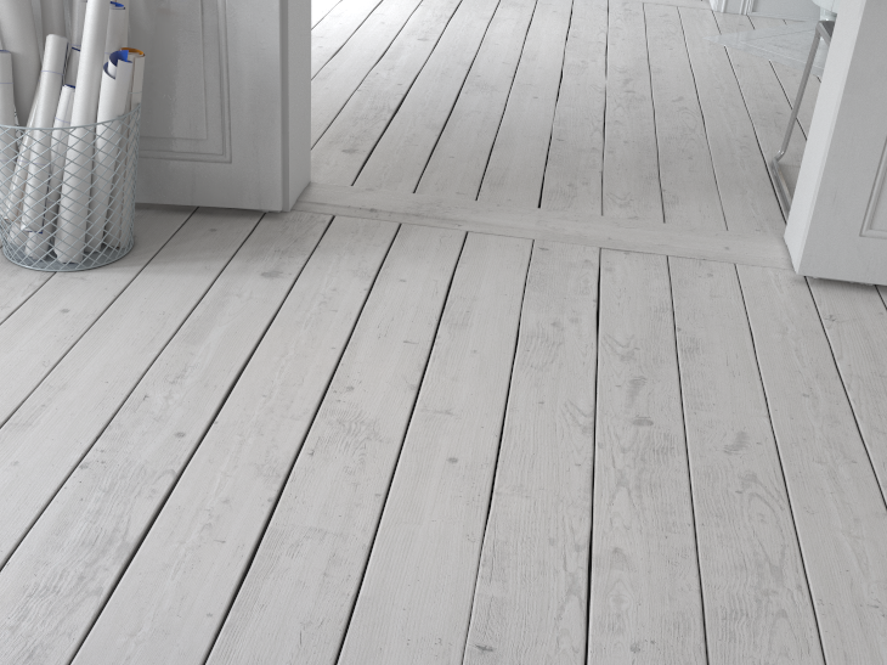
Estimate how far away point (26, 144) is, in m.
2.393
